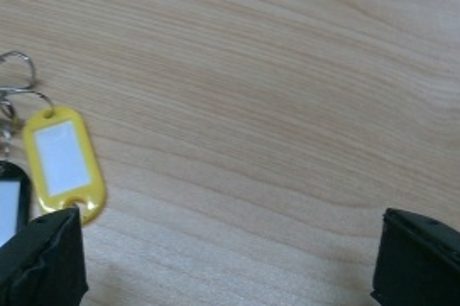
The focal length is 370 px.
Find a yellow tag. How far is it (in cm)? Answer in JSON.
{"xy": [66, 178], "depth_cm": 12.3}
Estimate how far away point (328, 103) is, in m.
0.136
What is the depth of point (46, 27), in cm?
15.6
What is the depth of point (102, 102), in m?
0.138
